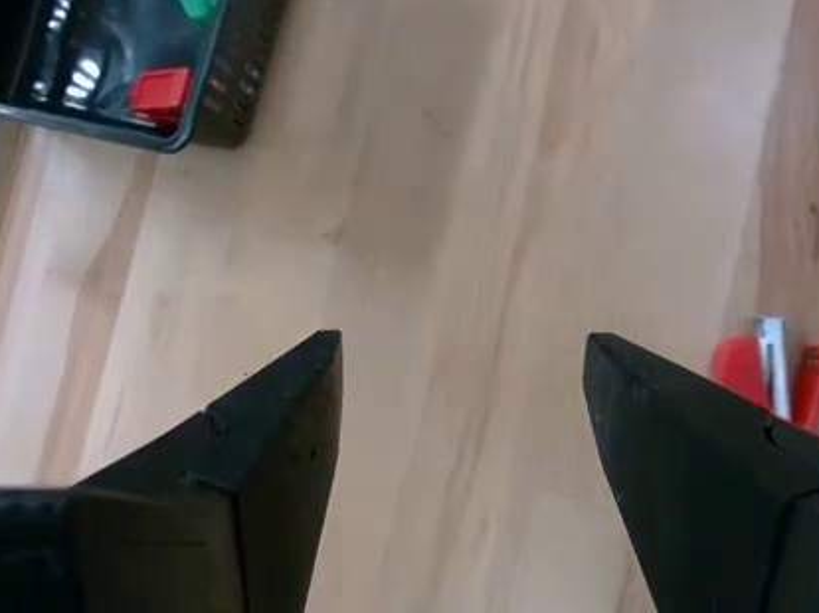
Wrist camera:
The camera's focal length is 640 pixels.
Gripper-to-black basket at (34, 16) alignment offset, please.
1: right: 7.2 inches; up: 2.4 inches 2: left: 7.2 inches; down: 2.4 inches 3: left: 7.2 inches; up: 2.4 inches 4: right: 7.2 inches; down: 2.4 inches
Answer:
3: left: 7.2 inches; up: 2.4 inches
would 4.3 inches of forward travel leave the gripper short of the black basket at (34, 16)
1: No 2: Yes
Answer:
2: Yes
